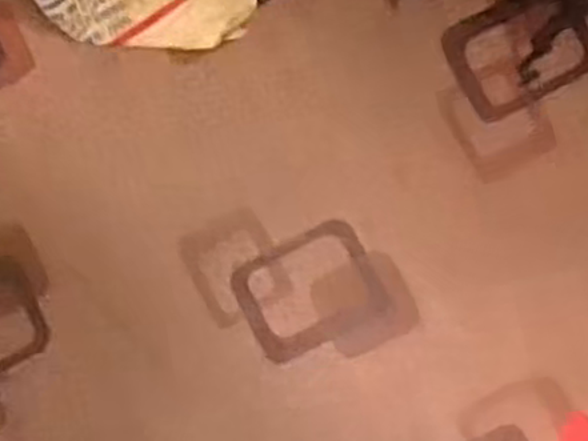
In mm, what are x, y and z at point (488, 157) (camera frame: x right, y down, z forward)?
(253, -80, 1226)

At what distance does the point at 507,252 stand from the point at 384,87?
27.7 cm

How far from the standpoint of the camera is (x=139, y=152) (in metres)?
1.276

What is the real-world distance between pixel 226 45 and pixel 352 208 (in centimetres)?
28.6

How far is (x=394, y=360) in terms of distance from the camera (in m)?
1.201

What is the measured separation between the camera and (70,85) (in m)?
1.299

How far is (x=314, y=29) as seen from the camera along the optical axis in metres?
1.290

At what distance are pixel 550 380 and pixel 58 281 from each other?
65.8 centimetres

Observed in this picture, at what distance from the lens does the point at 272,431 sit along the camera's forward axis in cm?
119.0

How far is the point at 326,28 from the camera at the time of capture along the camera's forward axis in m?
1.291

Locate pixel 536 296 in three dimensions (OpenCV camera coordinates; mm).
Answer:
(307, 98, 1179)

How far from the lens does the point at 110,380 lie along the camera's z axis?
1216mm

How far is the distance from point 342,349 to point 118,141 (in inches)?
16.58

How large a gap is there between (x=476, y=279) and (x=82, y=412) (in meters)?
0.551

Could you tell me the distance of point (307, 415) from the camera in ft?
3.923

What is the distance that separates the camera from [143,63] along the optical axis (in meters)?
1.303

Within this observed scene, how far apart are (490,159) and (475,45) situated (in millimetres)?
155

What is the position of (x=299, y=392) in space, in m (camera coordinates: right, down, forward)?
(0.006, 0.226, 1.198)
